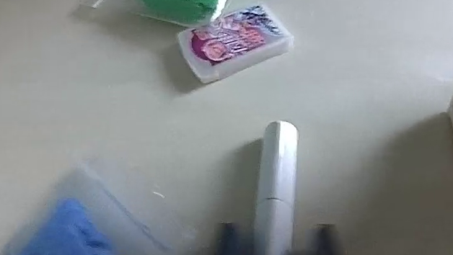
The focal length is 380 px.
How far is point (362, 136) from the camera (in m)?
0.145
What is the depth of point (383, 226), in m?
0.130
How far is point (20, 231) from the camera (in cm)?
12.5
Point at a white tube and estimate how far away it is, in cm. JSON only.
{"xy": [271, 233], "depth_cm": 12.0}
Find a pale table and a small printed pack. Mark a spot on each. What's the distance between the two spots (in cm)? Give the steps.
Pale table: at (399, 10), depth: about 17.7 cm
Small printed pack: at (235, 41), depth: about 15.8 cm
Difference across the image: about 8.3 cm
Depth difference = 17.7 - 15.8 = 1.9 cm
Distance = sqrt(difference across the image^2 + depth difference^2) = sqrt(8.3^2 + 1.9^2) = 8.5 cm
